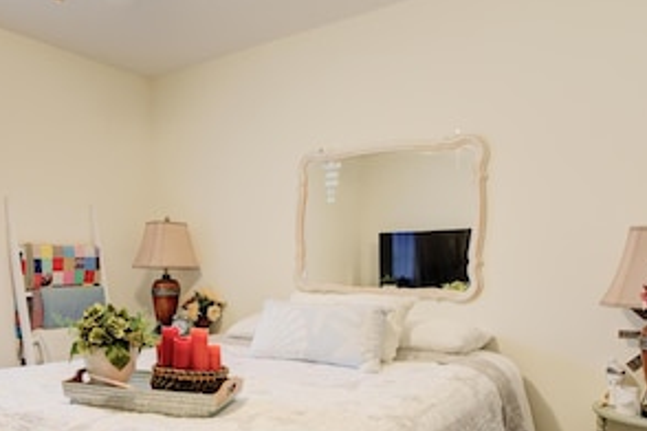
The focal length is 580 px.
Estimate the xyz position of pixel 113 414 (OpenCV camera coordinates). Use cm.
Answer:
(-61, 58, 155)

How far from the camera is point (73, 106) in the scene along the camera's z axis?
3.70 metres

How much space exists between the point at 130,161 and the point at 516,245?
2613 millimetres

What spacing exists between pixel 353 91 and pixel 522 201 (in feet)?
3.68

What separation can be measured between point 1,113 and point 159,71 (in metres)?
1.33

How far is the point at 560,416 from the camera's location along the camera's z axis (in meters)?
2.93

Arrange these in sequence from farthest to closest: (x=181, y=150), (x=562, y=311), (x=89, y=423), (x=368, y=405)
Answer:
(x=181, y=150)
(x=562, y=311)
(x=368, y=405)
(x=89, y=423)

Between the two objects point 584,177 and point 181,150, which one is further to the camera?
point 181,150

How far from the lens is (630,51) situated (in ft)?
9.68

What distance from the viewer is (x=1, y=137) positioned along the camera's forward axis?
126 inches

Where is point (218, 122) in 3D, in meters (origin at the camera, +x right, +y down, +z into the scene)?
(-0.75, -0.63, 4.04)

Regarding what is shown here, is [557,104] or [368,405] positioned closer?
[368,405]

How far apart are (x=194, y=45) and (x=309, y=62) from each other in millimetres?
762

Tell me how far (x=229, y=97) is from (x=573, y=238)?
2239 millimetres

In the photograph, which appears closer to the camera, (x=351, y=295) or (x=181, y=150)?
(x=351, y=295)

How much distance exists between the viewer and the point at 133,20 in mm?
3357

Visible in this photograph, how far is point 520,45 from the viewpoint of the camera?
3.16 metres

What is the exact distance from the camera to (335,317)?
2.66 metres

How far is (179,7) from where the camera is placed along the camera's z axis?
3241 mm

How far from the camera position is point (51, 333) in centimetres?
320

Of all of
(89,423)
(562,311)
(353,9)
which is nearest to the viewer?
(89,423)

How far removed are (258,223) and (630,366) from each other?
6.92ft

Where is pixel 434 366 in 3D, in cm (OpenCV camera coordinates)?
(45, 65, 256)
